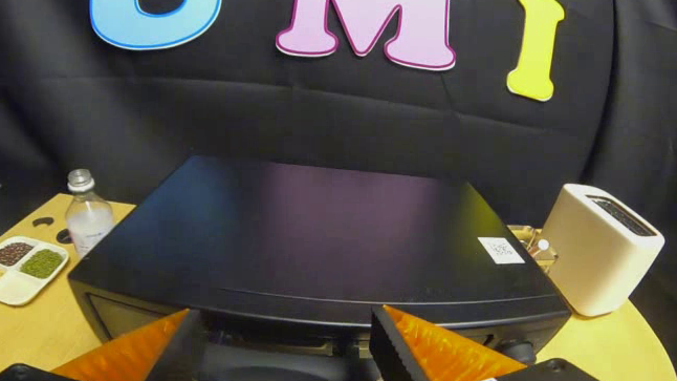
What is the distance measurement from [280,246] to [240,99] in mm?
487

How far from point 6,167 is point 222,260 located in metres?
0.75

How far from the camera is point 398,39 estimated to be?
2.009 feet

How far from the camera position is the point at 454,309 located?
179 millimetres

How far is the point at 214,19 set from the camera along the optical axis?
0.54m

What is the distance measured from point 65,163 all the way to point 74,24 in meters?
0.34

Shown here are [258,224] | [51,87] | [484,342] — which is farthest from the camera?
[51,87]

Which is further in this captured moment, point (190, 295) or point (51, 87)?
point (51, 87)

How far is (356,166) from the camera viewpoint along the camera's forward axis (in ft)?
2.33

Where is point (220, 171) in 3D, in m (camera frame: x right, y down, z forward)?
(-0.113, -0.021, 0.317)

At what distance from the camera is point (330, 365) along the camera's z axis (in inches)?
6.07

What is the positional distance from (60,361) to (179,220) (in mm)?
253

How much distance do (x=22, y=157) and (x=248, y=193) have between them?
662mm

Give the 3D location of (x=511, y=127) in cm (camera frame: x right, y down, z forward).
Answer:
(41.6, -16.2, 73.0)

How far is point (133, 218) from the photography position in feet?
0.71

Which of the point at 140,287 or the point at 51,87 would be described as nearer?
the point at 140,287

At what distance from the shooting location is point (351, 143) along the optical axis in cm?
68.8

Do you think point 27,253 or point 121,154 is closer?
point 27,253

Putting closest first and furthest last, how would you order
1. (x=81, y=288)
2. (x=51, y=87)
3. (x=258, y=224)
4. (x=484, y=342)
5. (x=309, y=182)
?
1. (x=81, y=288)
2. (x=484, y=342)
3. (x=258, y=224)
4. (x=309, y=182)
5. (x=51, y=87)

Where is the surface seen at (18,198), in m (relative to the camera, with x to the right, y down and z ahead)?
(-0.740, 0.035, 0.543)

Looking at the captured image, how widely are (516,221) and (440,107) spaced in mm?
434

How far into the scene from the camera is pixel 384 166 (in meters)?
0.72

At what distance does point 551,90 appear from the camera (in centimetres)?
70.7
